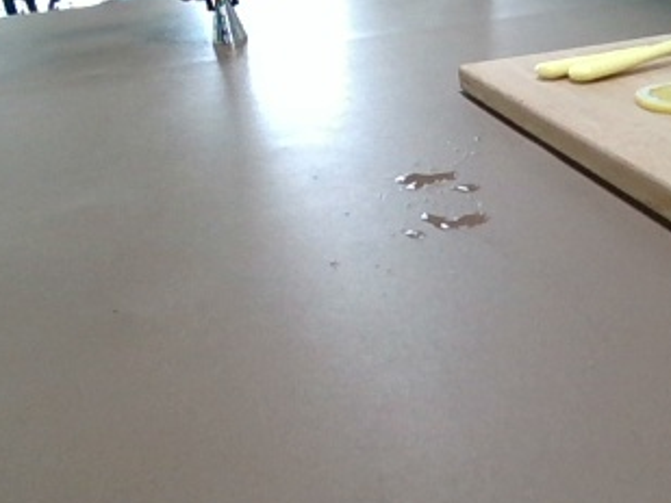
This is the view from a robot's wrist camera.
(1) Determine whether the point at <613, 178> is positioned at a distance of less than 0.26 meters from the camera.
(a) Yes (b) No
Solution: b
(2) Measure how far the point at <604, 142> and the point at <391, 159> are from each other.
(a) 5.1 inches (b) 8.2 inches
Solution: a
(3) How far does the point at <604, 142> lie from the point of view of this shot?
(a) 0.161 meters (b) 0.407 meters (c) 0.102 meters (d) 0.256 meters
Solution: b
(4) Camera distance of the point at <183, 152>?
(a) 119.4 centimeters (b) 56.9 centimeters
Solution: b
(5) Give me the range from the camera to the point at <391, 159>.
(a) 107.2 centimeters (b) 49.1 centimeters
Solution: b
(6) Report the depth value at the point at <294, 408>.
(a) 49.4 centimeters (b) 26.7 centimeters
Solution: b
